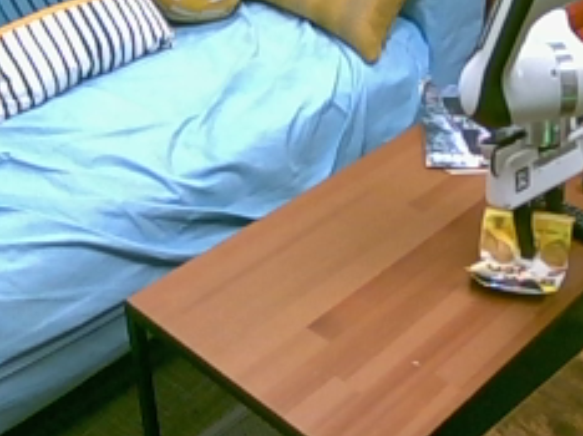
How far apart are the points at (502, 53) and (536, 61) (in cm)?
8.0
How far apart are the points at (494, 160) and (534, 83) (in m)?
0.143
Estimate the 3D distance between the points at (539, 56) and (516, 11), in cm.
12.7
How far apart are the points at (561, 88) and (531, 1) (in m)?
0.157
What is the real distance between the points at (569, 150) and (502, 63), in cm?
29.0
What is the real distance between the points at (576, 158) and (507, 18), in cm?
36.2
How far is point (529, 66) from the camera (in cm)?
119.1
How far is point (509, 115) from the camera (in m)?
1.198
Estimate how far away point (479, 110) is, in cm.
119.8
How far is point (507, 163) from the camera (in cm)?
129.3
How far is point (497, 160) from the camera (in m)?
1.297
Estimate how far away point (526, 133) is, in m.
1.316
